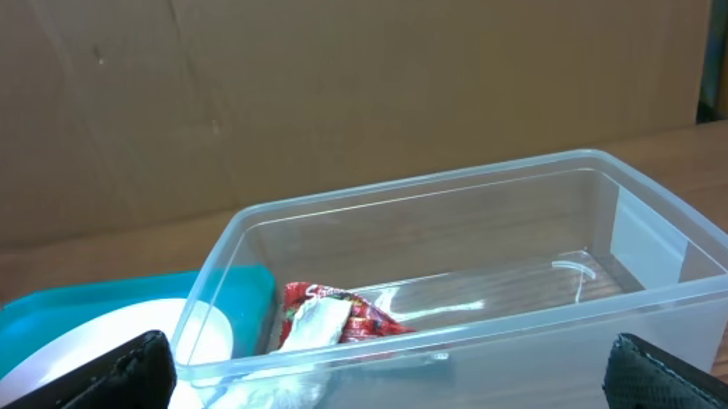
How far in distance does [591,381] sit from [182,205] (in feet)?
1.818

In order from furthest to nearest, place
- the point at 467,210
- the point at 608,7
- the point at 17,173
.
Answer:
the point at 17,173
the point at 608,7
the point at 467,210

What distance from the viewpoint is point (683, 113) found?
0.627 metres

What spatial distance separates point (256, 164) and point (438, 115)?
10.04 inches

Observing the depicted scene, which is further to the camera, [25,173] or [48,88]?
[25,173]

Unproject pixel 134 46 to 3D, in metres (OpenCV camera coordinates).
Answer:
(-0.273, -0.189, 0.548)

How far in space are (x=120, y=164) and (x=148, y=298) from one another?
0.224 metres

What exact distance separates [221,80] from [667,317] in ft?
1.722

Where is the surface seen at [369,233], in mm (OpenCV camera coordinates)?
(6, 26, 405)

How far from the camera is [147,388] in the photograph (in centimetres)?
8.9

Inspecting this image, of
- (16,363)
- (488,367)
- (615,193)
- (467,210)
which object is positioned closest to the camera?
(488,367)

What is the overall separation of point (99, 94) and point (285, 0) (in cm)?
25.8

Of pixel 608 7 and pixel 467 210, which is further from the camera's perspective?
pixel 608 7

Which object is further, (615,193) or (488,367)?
(615,193)

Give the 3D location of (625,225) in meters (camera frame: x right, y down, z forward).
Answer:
(0.206, 0.017, 0.345)

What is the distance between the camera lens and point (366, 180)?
642 mm

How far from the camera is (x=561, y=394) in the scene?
0.839ft

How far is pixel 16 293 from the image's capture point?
0.548 metres

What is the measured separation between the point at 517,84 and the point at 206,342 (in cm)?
49.9

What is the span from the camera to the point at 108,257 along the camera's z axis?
0.590m

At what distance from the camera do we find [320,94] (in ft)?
1.922

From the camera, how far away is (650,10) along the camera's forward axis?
0.563 m

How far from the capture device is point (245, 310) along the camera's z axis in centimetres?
35.7
